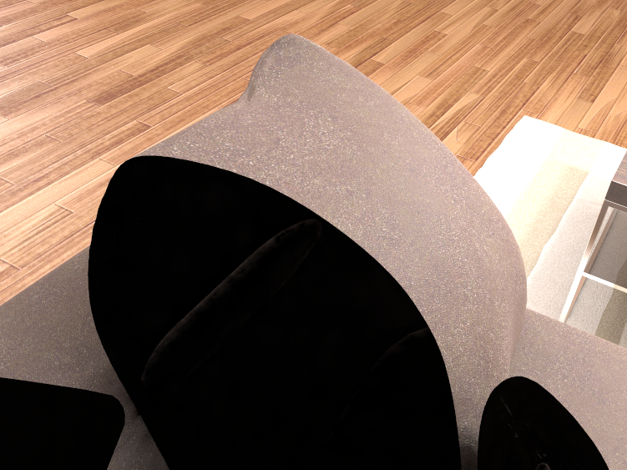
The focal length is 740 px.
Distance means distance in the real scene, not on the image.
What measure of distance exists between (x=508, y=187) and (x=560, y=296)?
1.99ft

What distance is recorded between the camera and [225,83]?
3.22 m

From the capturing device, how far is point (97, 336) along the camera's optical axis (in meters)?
0.95

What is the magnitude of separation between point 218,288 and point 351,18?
317cm

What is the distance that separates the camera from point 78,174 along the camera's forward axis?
2.58m

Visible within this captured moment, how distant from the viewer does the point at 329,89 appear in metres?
1.13

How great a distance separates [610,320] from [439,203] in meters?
1.41

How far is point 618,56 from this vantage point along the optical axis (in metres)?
3.86

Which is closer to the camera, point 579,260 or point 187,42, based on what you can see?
point 579,260

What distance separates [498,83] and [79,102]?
187cm

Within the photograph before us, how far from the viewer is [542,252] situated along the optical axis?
241 cm

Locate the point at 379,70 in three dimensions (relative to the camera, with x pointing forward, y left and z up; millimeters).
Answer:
(3457, -310, 770)

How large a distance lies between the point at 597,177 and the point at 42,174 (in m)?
2.03

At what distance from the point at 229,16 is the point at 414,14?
3.37 ft

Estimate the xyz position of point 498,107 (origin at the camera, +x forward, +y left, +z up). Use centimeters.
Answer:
(326, -82, 57)

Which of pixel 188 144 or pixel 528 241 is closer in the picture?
pixel 188 144

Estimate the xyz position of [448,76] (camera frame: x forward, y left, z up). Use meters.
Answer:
(3.47, -0.64, 0.75)

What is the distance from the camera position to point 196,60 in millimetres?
3374

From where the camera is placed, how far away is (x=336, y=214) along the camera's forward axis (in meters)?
0.88

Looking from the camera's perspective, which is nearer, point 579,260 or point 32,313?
point 32,313

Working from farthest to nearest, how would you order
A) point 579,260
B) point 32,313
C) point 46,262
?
point 579,260, point 46,262, point 32,313

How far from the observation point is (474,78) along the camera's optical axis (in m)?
3.48

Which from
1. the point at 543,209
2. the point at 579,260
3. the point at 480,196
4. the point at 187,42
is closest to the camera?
the point at 480,196
